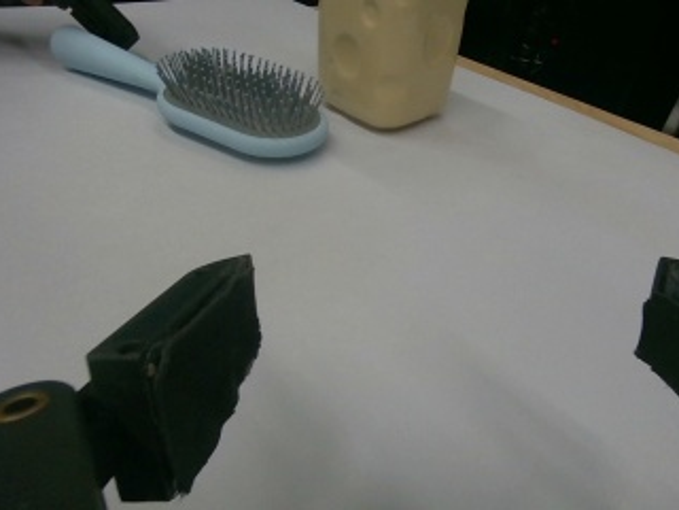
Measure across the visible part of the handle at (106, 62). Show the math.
True size ≈ 2.5 cm
Endpoints: (101, 78), (112, 46)
Size in pixels = √((112 − 101)² + (78 − 46)²) = 34 px
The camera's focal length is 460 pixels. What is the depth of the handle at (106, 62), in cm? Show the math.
Depth = focal length × true size ÷ size in pixels = 460 × 2.5 ÷ 34 = 33.8 cm
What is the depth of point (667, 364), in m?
0.086
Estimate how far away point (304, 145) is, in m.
0.286
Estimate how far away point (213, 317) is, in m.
0.073
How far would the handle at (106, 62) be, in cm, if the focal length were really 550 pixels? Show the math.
Depth = focal length × true size ÷ size in pixels = 550 × 2.5 ÷ 34 = 40.4 cm
